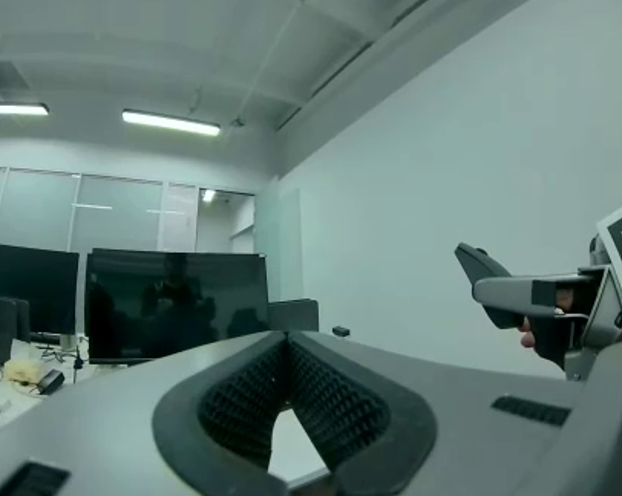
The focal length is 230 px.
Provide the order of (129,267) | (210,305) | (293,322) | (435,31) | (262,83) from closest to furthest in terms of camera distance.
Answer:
1. (129,267)
2. (210,305)
3. (293,322)
4. (435,31)
5. (262,83)

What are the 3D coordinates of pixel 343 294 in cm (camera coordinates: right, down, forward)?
(34.6, 49.2, 242.7)

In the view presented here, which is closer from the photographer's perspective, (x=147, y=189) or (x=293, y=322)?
(x=293, y=322)

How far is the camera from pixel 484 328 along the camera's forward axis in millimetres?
1328

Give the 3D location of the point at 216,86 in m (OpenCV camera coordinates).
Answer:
(-1.486, -2.597, 2.989)

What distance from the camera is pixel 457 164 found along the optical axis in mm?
1472

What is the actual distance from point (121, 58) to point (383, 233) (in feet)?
12.628

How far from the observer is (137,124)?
9.467 ft

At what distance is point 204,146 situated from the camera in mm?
3558

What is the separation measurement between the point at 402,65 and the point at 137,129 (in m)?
4.037

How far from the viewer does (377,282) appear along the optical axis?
207.9cm

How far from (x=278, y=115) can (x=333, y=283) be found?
3467mm

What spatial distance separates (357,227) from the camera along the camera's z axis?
7.537 ft

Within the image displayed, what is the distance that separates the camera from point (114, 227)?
2.694 m

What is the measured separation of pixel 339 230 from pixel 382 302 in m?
0.893

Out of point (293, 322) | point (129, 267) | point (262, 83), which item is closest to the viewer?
point (129, 267)

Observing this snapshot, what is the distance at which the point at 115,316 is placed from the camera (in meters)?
0.639

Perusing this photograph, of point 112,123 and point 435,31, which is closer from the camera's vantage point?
point 435,31

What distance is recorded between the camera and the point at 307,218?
3.022 metres

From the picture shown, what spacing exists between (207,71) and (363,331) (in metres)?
3.838

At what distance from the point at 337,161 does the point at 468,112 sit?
1.479 meters

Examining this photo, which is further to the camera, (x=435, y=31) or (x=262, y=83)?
(x=262, y=83)

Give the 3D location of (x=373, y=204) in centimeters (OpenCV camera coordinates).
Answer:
(59.1, -40.6, 214.0)
